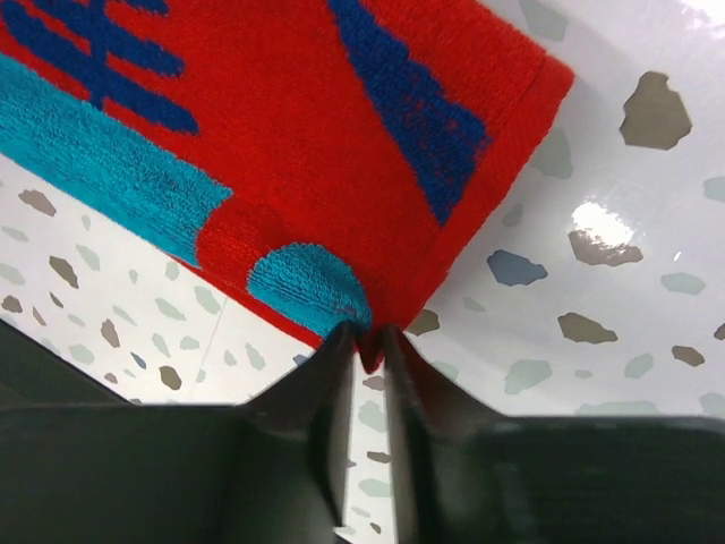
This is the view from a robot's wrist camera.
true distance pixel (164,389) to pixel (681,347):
25 cm.
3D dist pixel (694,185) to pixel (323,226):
11 cm.
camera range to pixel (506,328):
16 cm.
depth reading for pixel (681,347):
14 cm.
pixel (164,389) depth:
25 cm.
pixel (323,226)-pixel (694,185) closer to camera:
Pixel (694,185).
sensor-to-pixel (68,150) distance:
15 cm.
